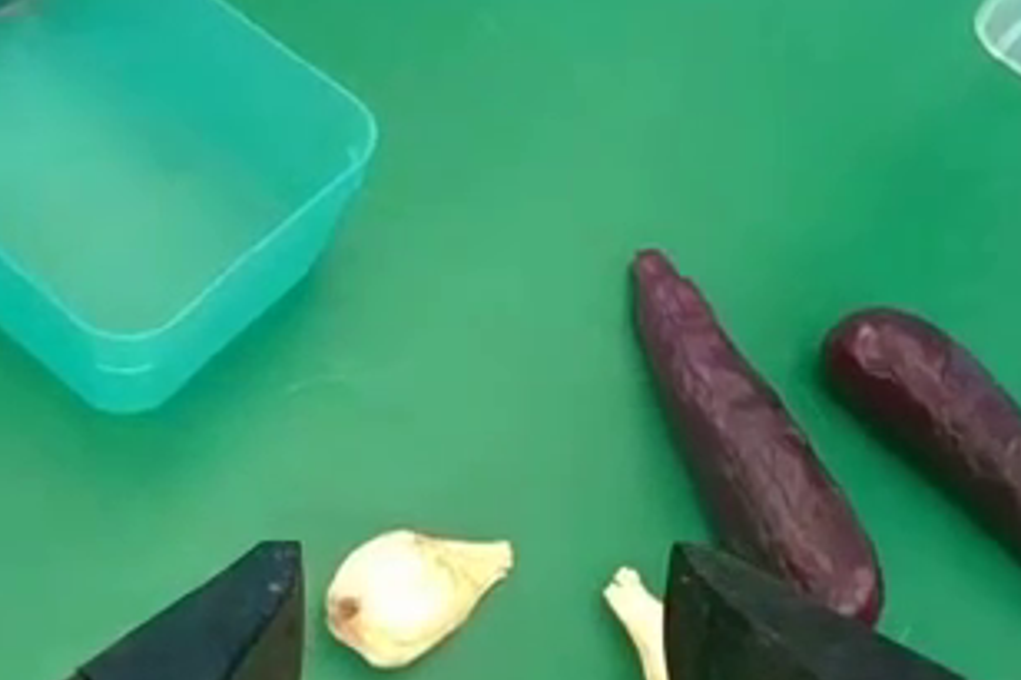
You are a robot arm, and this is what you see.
How wide do my fingers need to spread to hold the garlic bulb near (x=416, y=578)?
4.4cm
Tell me which of the translucent teal bin near (x=54, y=114) and the garlic bulb near (x=416, y=578) sits nearer to the lens.
The garlic bulb
